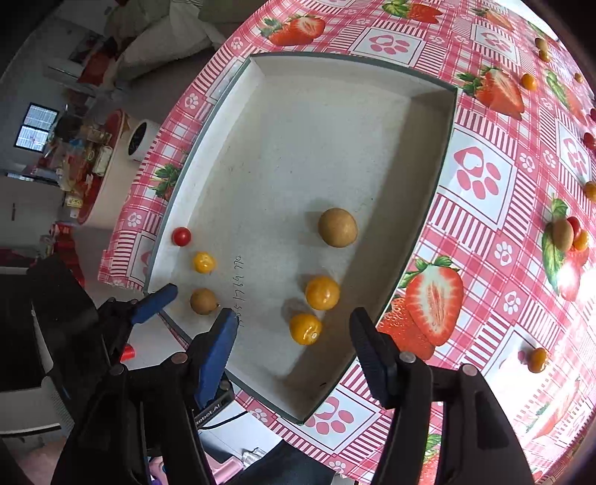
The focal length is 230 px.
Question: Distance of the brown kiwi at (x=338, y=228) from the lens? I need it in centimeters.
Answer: 14.8 cm

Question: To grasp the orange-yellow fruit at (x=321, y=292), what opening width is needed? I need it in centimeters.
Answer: 2.4 cm

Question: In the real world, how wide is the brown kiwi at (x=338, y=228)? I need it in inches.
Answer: 1.1 in

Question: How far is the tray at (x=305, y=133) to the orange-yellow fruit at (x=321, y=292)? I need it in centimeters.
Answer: 13.7 cm

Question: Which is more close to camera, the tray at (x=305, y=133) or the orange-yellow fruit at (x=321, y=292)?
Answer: The orange-yellow fruit

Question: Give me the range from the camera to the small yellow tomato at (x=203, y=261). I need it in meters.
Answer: 0.200 m

